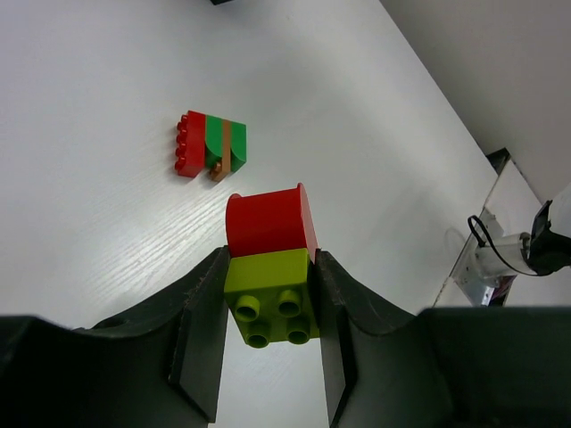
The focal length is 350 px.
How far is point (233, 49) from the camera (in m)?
0.463
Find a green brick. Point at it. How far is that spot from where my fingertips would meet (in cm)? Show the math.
Where the fingertips would meet: at (273, 257), depth ~ 14.9 cm
Green brick: at (266, 292), depth ~ 12.4 cm
Ahead = object depth - fingertip depth = 12.4 - 14.9 = -2.5 cm
Right of the fingertips ~ -0.1 cm
Down from the fingertips ~ 0.9 cm
Distance = sqrt(ahead**2 + right**2 + down**2) = sqrt((-2.5)**2 + (-0.1)**2 + 0.9**2) = 2.7 cm
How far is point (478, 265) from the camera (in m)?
0.594
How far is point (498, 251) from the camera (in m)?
0.568
